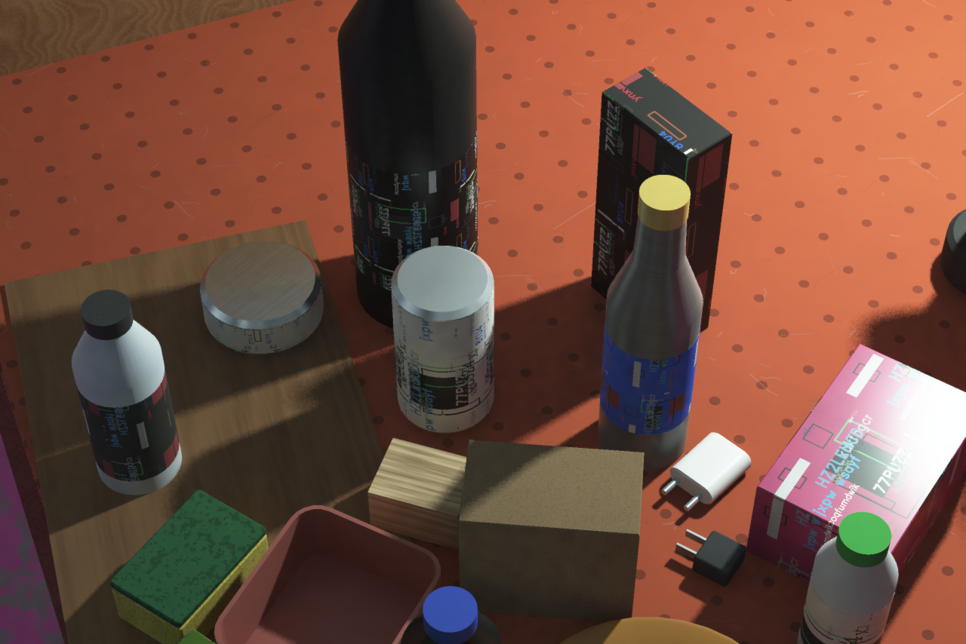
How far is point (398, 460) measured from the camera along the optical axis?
4.083ft

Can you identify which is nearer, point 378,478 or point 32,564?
point 378,478

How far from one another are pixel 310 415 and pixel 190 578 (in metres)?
0.176

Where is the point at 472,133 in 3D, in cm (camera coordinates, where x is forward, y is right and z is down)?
(126.8, -0.7, -12.4)

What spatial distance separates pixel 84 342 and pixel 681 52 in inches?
23.78

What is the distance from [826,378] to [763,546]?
16.4 centimetres

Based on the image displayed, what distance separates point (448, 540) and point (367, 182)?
24.1cm

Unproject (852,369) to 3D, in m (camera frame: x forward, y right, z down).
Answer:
(1.254, 0.240, 0.031)

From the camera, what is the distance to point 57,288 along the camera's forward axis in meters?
1.396

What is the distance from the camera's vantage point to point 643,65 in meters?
1.560

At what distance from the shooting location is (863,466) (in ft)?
3.943

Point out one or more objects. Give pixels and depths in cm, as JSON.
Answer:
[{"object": "can", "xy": [262, 297], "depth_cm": 134.2}]

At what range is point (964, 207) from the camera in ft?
4.762

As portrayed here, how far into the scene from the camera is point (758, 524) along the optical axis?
121.6 centimetres

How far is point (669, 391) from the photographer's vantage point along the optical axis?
122.7cm

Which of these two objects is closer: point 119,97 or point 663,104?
point 663,104

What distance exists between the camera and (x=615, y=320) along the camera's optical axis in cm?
119.4
